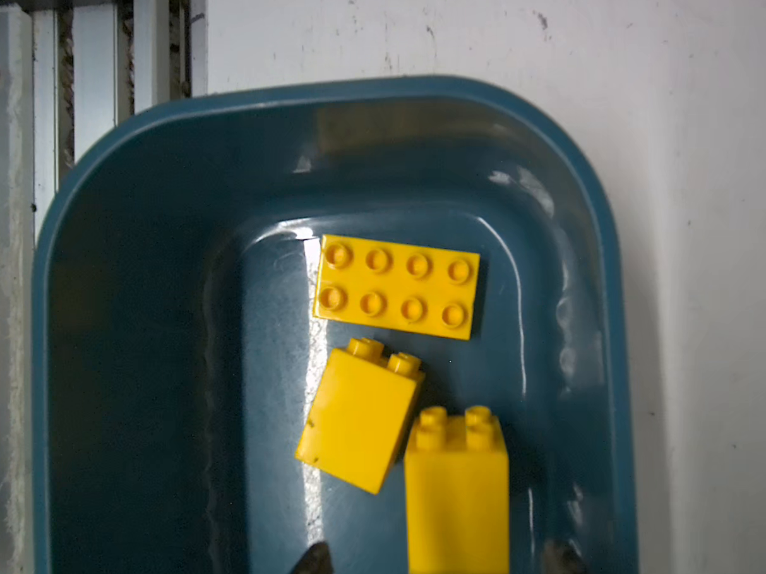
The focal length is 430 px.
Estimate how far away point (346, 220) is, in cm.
18.0
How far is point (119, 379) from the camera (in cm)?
14.3
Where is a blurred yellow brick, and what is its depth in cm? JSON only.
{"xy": [456, 491], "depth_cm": 13.1}
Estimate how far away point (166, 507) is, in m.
0.160
